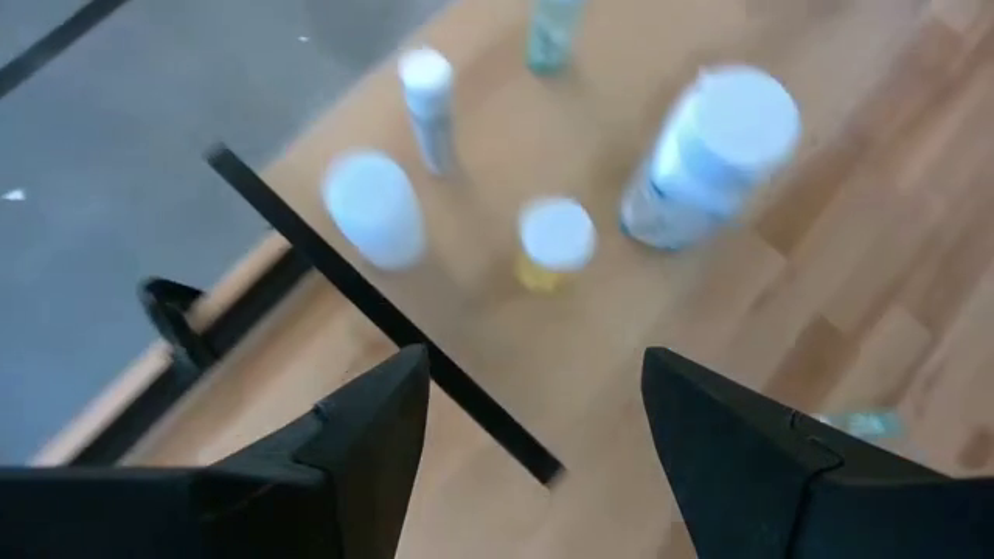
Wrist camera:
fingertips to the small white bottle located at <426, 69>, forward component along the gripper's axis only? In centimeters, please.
10.3 cm
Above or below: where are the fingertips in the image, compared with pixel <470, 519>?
above
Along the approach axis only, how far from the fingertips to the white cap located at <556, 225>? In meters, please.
0.085 m
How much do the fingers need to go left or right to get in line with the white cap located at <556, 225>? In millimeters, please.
right 10 mm
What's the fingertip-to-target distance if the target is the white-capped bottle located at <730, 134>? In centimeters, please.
11.7 cm
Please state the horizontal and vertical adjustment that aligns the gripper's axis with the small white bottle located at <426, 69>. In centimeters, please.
left 3.8 cm and up 6.7 cm
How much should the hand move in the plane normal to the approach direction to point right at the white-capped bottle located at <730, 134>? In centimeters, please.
right 6.9 cm and up 4.5 cm
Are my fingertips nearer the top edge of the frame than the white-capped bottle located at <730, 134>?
no
